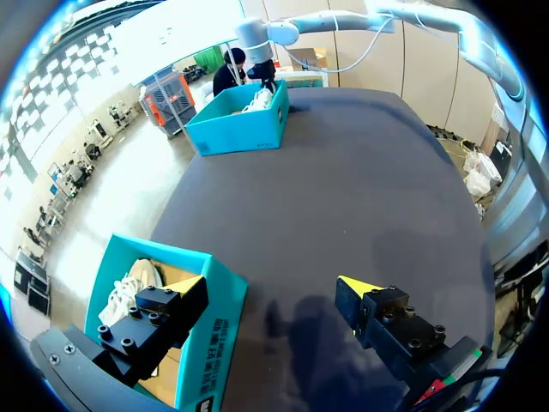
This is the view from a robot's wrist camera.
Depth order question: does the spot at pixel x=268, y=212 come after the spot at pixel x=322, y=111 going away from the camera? No
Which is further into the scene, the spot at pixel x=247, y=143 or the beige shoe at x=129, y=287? The spot at pixel x=247, y=143
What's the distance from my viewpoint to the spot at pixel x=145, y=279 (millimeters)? Approx. 293mm
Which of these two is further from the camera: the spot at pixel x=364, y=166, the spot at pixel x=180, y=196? The spot at pixel x=180, y=196
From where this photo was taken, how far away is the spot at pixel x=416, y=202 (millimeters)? Approx. 344mm
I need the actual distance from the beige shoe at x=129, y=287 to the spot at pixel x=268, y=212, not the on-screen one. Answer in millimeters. Approx. 357mm
